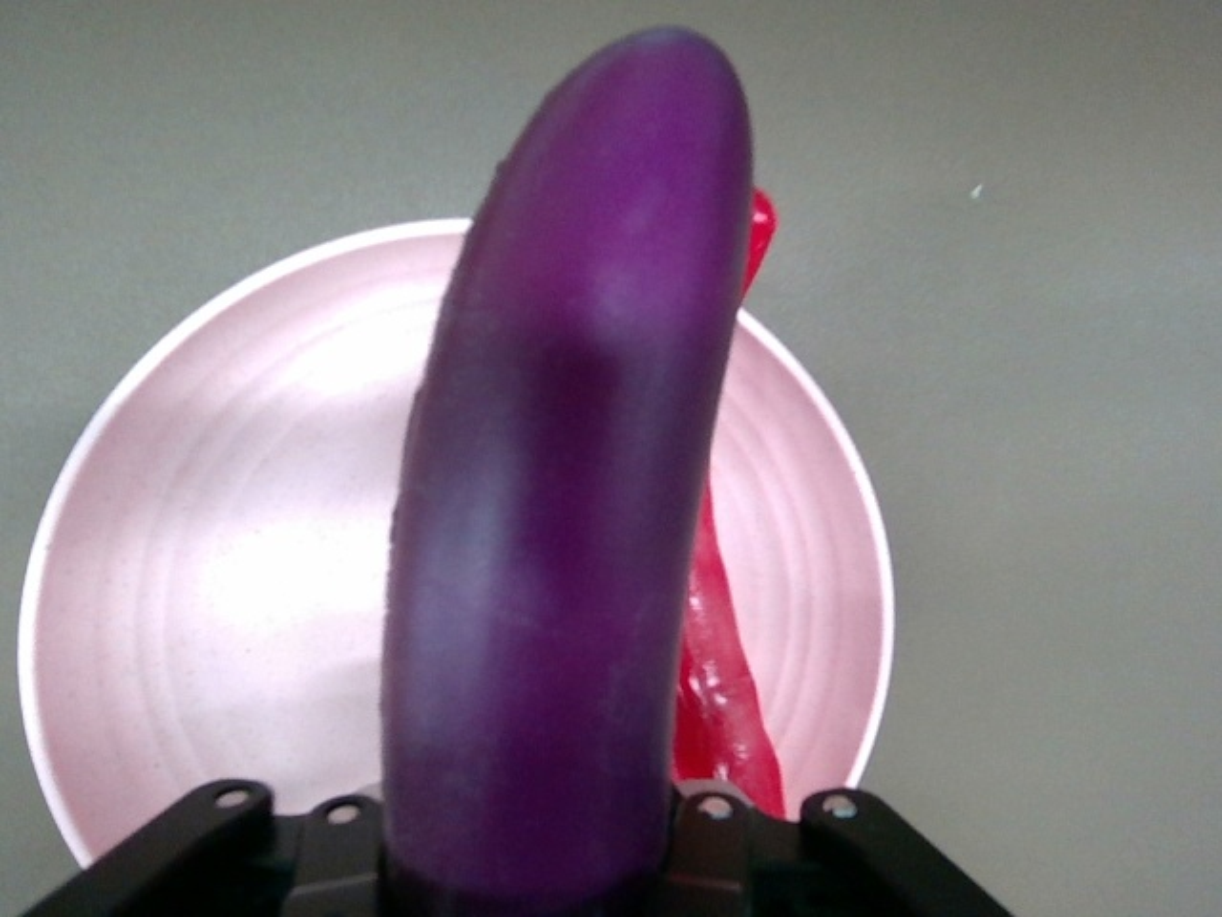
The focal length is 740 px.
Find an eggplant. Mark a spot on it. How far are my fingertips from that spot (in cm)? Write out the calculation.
Where the fingertips would meet: pixel (570, 746), depth ≈ 16.4 cm
Eggplant: pixel (552, 499), depth ≈ 7.0 cm
Ahead = object depth - fingertip depth = 7.0 - 16.4 = -9.4 cm
Right of the fingertips ≈ 0.4 cm
Down from the fingertips ≈ -5.9 cm
Total distance = √(ahead² + right² + down²) = √((-9.4)² + 0.4² + (-5.9)²) = 11.1 cm
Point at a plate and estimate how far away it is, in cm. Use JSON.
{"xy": [210, 553], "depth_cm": 17.4}
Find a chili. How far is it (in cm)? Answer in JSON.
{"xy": [726, 669], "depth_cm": 16.7}
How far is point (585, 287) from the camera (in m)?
0.070
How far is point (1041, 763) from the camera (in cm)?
22.7
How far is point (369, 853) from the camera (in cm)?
9.9
